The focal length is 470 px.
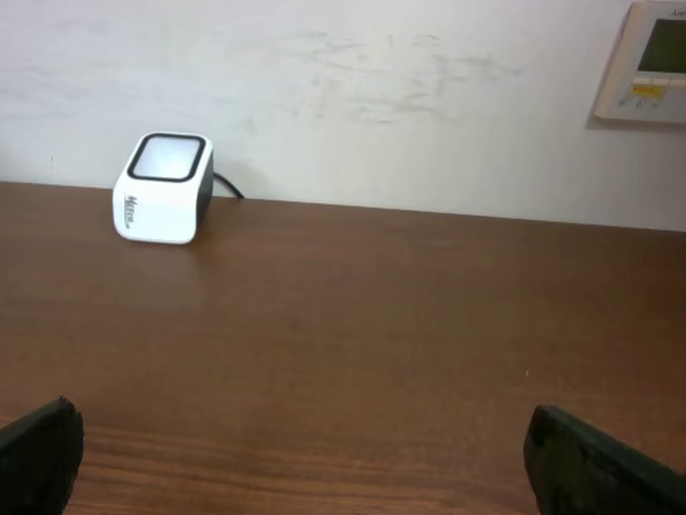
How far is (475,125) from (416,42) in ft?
0.416

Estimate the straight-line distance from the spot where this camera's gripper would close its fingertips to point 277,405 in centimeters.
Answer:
23.5

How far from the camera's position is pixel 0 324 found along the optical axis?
0.352 m

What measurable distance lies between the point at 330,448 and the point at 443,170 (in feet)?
1.413

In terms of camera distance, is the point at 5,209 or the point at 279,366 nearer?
the point at 279,366

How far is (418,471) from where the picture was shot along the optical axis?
286 mm

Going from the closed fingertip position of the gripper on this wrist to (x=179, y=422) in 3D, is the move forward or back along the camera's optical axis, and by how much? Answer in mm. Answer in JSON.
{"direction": "forward", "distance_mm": 199}

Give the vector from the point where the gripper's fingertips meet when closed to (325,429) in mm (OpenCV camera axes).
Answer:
(-3, 78, 210)

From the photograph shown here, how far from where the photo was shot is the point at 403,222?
60.6 centimetres

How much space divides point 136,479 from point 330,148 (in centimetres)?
45.1

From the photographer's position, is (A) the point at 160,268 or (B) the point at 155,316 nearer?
(B) the point at 155,316

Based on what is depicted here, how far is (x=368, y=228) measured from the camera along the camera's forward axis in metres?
0.578

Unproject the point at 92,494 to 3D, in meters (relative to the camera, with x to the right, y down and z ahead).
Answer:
(-0.139, 0.131, 0.244)

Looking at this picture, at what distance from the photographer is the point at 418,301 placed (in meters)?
0.449

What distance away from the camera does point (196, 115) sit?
573 millimetres

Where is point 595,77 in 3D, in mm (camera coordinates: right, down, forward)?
(301, -215, 580)

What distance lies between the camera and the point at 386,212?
0.629 meters

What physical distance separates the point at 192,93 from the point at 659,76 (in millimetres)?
562

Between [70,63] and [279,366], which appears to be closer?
[279,366]

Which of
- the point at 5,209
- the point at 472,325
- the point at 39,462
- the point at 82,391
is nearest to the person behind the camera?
the point at 39,462

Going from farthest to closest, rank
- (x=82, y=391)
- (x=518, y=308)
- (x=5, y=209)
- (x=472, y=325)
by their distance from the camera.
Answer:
(x=5, y=209) > (x=518, y=308) > (x=472, y=325) > (x=82, y=391)

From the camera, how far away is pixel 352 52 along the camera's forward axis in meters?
0.549

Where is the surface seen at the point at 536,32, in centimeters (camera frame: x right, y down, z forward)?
(22.1, -25.9, 55.1)

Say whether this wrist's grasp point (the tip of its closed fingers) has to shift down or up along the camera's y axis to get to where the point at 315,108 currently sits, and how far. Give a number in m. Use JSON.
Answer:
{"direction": "up", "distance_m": 0.221}

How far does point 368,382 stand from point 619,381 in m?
0.202

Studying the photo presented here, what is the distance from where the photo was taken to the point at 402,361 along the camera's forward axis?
37.2 centimetres

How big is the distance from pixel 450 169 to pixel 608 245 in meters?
0.216
